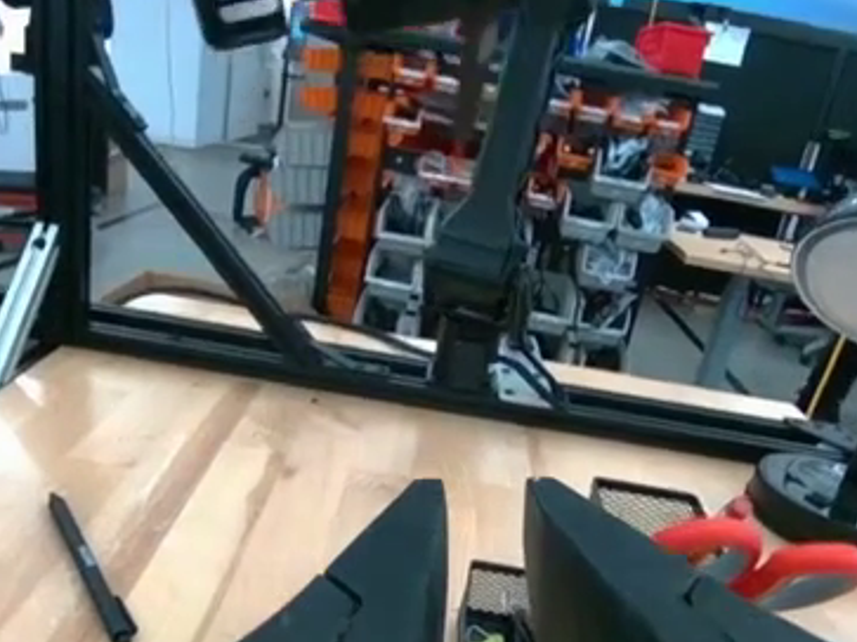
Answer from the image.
Which horizontal direction does the black pen at column 112, row 610 take toward the red-handled scissors at column 806, row 574 in this image, right or left? Answer: Right.
The red-handled scissors at column 806, row 574 doesn't move, so does the black pen at column 112, row 610 have to travel farther from the camera or closer to the camera to get to it? Answer: Closer.
To steer the gripper away from the black pen at column 112, row 610, which vertical direction in the image is correct? Answer: Up.
